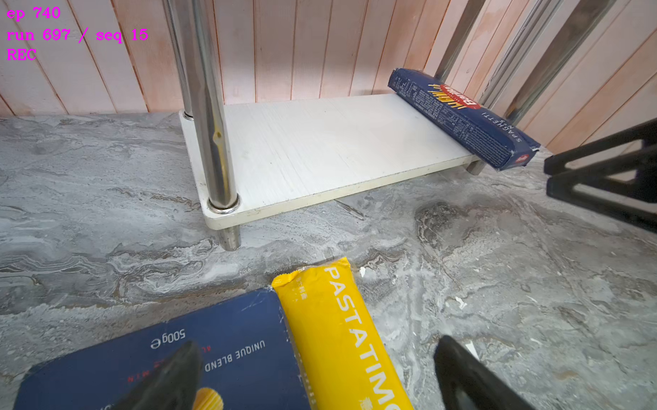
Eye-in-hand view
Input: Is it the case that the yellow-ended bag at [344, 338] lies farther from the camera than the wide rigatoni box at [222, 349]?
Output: Yes.
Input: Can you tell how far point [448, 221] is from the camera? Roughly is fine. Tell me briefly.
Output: Around 374 mm.
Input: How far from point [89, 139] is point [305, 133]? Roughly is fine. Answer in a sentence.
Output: I get 322 mm.
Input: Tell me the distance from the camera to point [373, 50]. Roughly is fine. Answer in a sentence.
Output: The camera is 553 mm from point [373, 50].
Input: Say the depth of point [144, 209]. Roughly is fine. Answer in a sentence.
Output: I'd estimate 282 mm.
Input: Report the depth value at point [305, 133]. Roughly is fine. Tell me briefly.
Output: Looks like 337 mm.
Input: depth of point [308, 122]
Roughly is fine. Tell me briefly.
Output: 360 mm, roughly.
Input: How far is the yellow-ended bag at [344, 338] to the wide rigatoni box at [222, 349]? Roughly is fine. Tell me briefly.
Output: Roughly 103 mm.
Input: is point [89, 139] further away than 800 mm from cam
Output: No.
